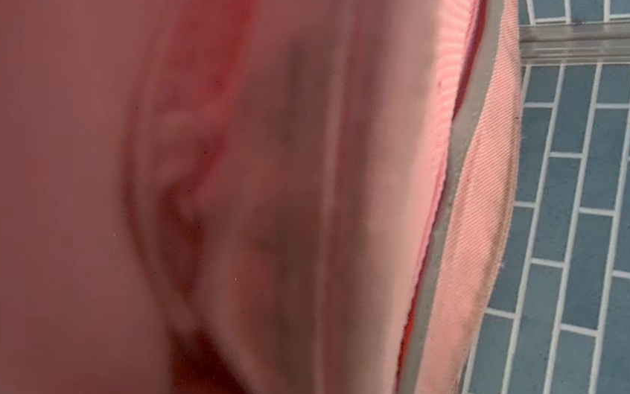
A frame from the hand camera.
1. Can you tell how far the point at (527, 198) is from the camera?
563 millimetres
2. Could you estimate how far the point at (611, 375) is from the camera?
473 millimetres
3. Estimate the distance between the camera and the point at (547, 294).
523 millimetres
4. Let me know the depth of the point at (529, 334).
518 millimetres
5. Tell me if the point at (535, 267) is nearer to the camera than 230 millimetres. True or false?
False
6. How far from the camera would you say the point at (503, 360) is?
522 millimetres
